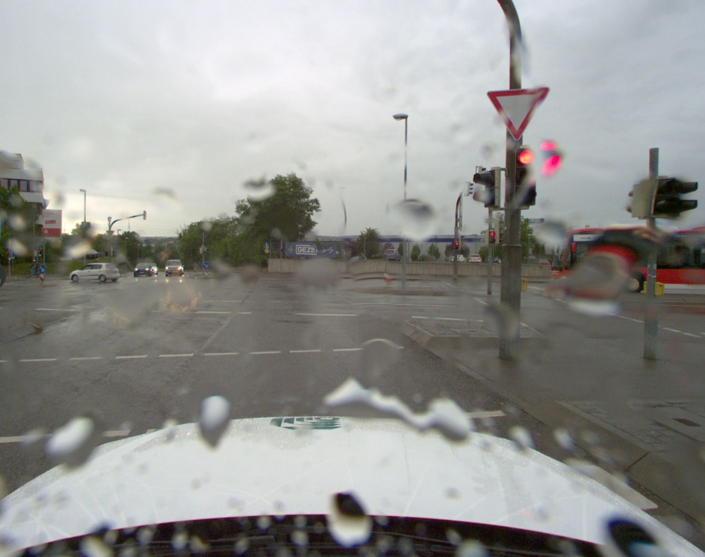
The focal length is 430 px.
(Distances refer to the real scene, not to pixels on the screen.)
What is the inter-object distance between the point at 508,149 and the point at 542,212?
104cm

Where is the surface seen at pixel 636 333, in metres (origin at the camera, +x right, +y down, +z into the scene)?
(1.99, 0.38, 3.36)

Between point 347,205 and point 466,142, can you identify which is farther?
point 347,205

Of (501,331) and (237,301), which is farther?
(237,301)

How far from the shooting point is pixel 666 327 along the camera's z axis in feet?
10.9

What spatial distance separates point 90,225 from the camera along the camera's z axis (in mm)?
36122

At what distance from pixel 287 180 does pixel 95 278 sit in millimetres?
24791

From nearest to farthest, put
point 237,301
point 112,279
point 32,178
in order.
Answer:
point 237,301 → point 112,279 → point 32,178

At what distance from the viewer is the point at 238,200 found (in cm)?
5650

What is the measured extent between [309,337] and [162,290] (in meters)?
16.7

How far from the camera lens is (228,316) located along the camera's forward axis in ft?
36.3

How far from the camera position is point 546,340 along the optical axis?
811cm

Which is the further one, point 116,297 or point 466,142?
point 116,297

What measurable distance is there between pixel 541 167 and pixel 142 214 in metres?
40.7

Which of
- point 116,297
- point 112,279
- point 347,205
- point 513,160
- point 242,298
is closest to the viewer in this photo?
point 513,160

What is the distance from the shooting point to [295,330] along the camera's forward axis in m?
9.04

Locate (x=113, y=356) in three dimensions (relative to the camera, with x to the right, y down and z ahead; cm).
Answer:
(-380, 123, 640)

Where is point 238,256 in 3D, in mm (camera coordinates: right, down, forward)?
(-19314, -3598, 68802)

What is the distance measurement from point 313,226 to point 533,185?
43.5 meters

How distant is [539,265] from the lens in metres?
34.0

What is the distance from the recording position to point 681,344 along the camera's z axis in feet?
10.8

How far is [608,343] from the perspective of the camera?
8639 mm

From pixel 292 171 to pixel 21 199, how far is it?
40.7m
